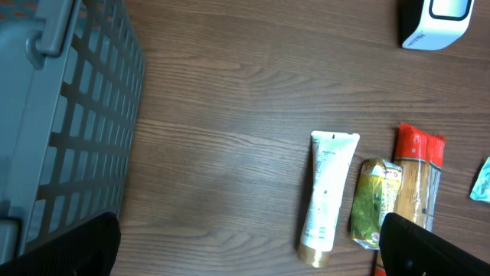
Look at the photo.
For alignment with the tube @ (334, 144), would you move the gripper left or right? Right.
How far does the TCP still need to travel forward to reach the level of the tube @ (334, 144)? About 11.1 in.
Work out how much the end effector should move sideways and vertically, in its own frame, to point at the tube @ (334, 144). Right by 5.5 in, down by 4.4 in.
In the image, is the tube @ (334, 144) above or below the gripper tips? Above.
